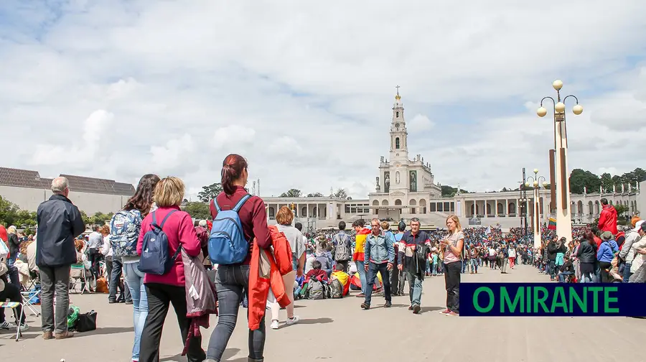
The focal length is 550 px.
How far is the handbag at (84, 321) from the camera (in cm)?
707.4
